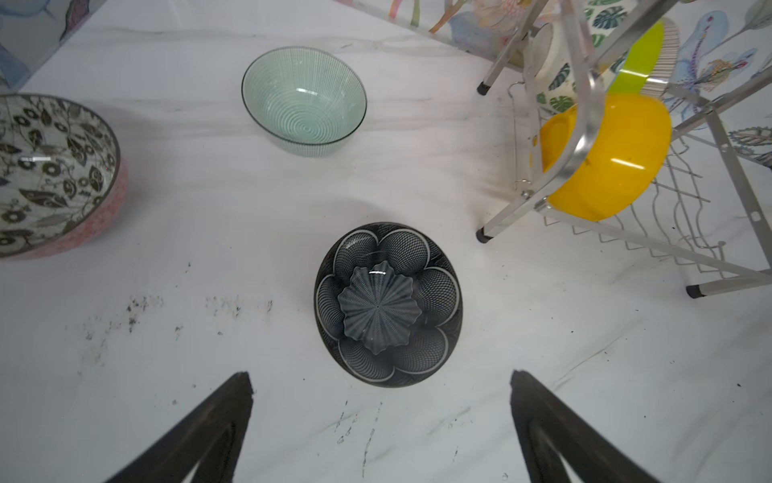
Aiming the tool tip at the leaf-print bowl near column 62, row 172 without moving forward requires 26cm left and 3cm up.
Along the gripper's own axes, the lime green bowl near column 304, row 96 is offset from the fingertips by 8cm left, 8cm up and 27cm forward.
